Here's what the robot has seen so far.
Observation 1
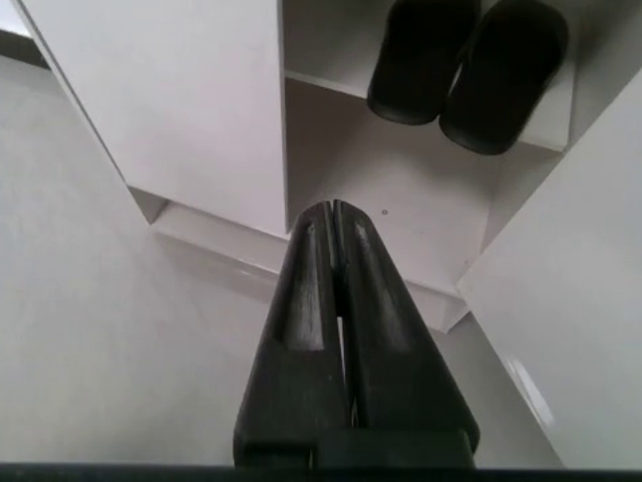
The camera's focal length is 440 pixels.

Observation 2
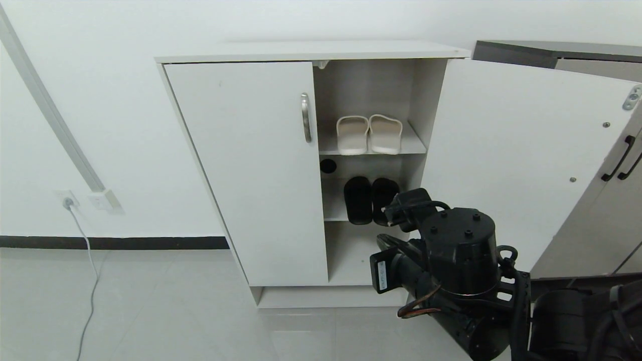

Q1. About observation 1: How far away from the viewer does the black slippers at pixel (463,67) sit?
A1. about 47.8 cm

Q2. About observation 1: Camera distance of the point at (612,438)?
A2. about 45.5 cm

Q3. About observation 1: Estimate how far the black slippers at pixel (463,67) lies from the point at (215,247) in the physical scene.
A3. about 50.4 cm

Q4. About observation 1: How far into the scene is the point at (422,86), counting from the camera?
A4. about 46.8 cm

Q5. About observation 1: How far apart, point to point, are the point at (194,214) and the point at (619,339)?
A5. about 65.6 cm

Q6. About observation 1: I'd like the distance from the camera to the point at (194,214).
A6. about 80.3 cm

